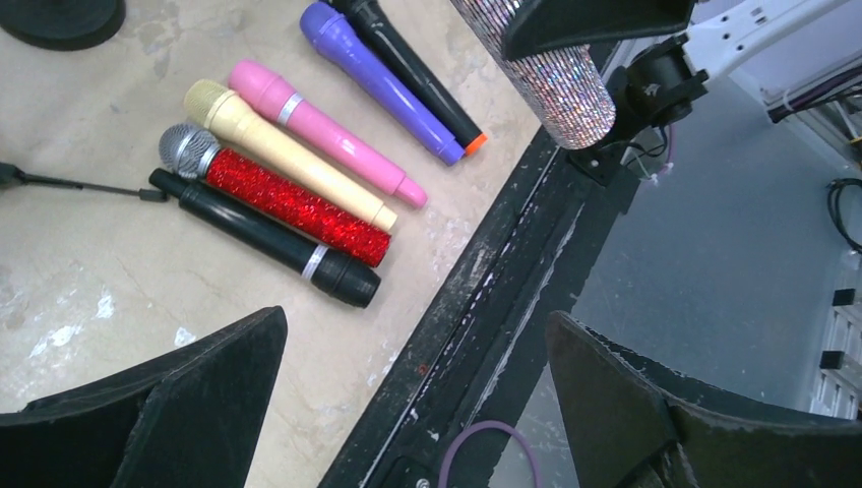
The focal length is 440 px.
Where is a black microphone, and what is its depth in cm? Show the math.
Location: (336, 273)
Edge pixels: (150, 181), (374, 293)
Size in the image = √((374 − 150)² + (293 − 181)²) = 250 px
Real size ≈ 23.2 cm
Distance = focal length × real size ÷ size in the image = 440 × 23.2 ÷ 250 = 40.8 cm
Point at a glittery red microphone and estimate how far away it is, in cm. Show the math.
Location: (192, 155)
Edge pixels: (161, 137), (386, 249)
Size in the image = √((386 − 161)² + (249 − 137)²) = 251 px
Real size ≈ 22.8 cm
Distance = focal length × real size ÷ size in the image = 440 × 22.8 ÷ 251 = 40.0 cm
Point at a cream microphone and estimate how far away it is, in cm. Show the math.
Location: (223, 114)
Edge pixels: (188, 90), (396, 218)
Size in the image = √((396 − 188)² + (218 − 90)²) = 244 px
Real size ≈ 23.2 cm
Distance = focal length × real size ÷ size in the image = 440 × 23.2 ÷ 244 = 41.8 cm
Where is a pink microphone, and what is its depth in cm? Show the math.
Location: (261, 86)
Edge pixels: (235, 68), (417, 207)
Size in the image = √((417 − 235)² + (207 − 68)²) = 229 px
Real size ≈ 23.1 cm
Distance = focal length × real size ÷ size in the image = 440 × 23.1 ÷ 229 = 44.4 cm
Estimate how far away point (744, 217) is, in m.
0.668
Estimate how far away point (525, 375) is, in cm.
49.1
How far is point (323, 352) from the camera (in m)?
0.435
